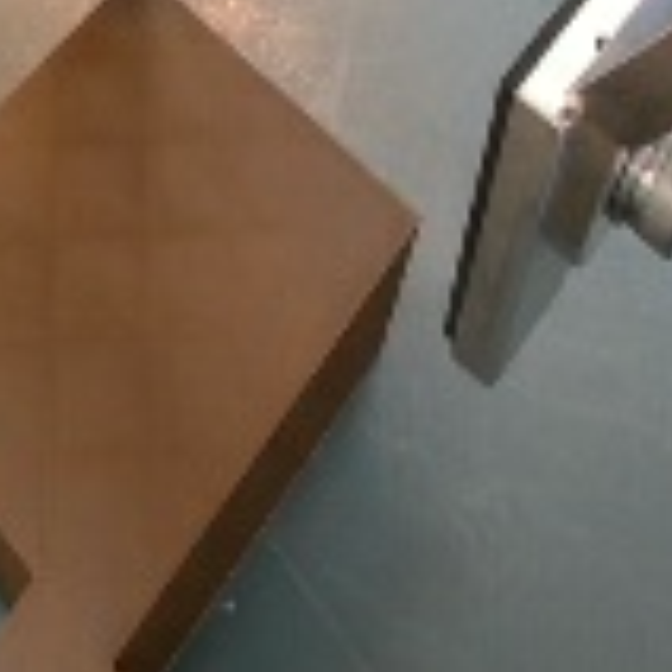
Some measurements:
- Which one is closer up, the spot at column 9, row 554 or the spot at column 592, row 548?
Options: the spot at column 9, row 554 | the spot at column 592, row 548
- the spot at column 9, row 554
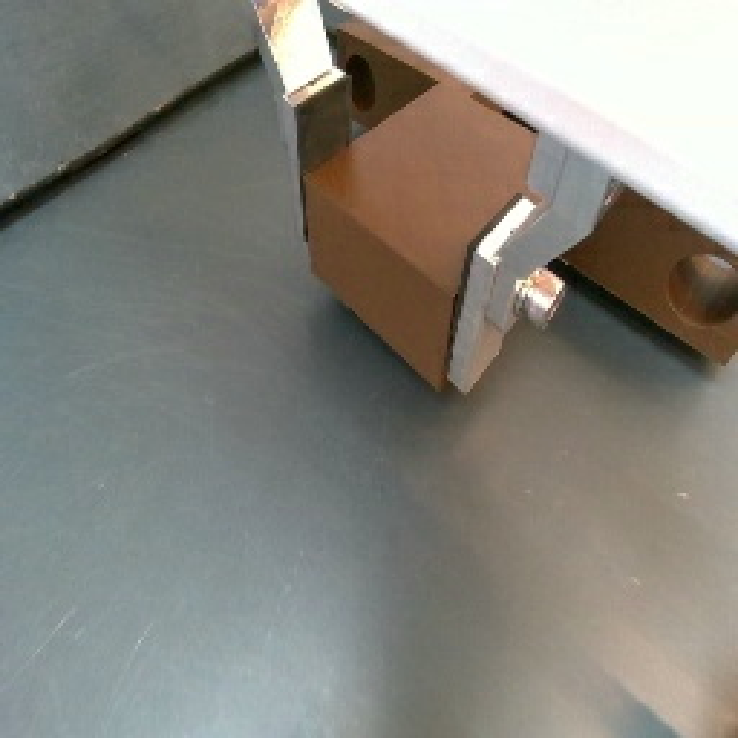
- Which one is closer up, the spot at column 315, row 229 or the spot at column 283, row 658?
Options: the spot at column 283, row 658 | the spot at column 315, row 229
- the spot at column 283, row 658
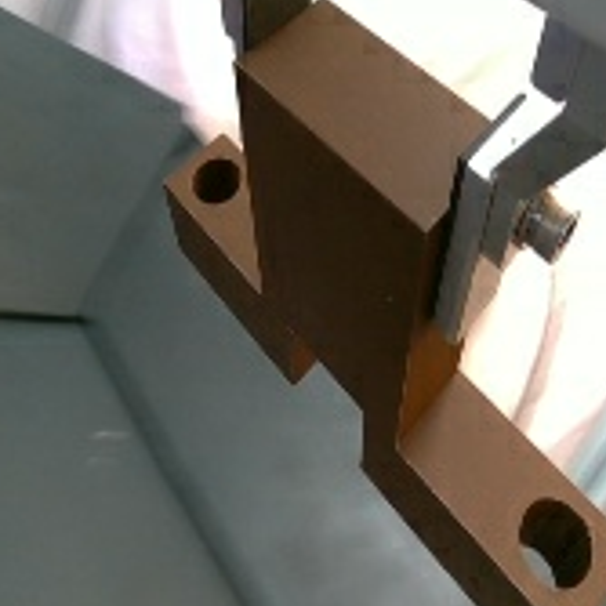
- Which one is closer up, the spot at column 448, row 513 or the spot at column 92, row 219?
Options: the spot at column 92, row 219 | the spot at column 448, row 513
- the spot at column 448, row 513
